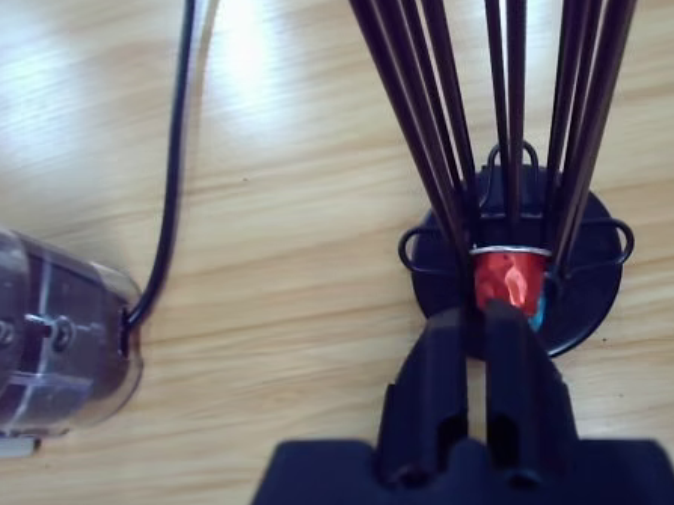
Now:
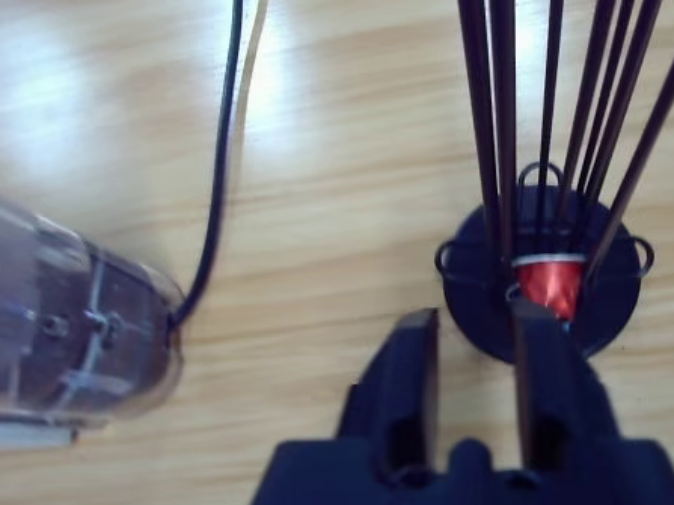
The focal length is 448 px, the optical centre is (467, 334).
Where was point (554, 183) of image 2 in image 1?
[527, 162]
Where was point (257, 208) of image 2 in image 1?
[216, 198]
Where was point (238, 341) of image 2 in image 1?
[200, 341]
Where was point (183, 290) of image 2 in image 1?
[140, 288]
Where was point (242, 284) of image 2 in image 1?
[201, 280]
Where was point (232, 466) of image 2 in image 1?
[199, 474]
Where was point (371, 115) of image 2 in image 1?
[335, 93]
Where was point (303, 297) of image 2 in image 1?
[267, 293]
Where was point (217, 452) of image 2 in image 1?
[182, 459]
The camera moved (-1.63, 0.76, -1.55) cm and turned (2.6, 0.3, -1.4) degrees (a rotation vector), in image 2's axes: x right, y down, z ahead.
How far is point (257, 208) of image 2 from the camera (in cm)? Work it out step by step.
Match in image 1: (216, 198)
Lens distortion: small
With the camera's turn undone = (216, 198) rotated by (-2.6, -0.3, 1.4) degrees = (219, 214)
Disparity in x = 219 − 257 = -38 px
Pixels from centre = 219 − 467 = -248 px
Depth = (focal length × move right − pixels from centre × move ahead) ÷ disparity = (448 × (-1.63) − (-248) × (-1.55)) ÷ (-38) = (-730.24 − 384.4) ÷ (-38) = -1114.64 ÷ (-38) = 29.3 cm
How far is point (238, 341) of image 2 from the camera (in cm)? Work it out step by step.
Match in image 1: (200, 341)
Lens distortion: small
With the camera's turn undone = (200, 341) rotated by (-2.6, -0.3, 1.4) degrees = (196, 355)
Disparity in x = 196 − 238 = -42 px
Pixels from centre = 196 − 467 = -271 px
Depth = (focal length × move right − pixels from centre × move ahead) ÷ disparity = (448 × (-1.63) − (-271) × (-1.55)) ÷ (-42) = (-730.24 − 420.05) ÷ (-42) = -1150.29 ÷ (-42) = 27.4 cm
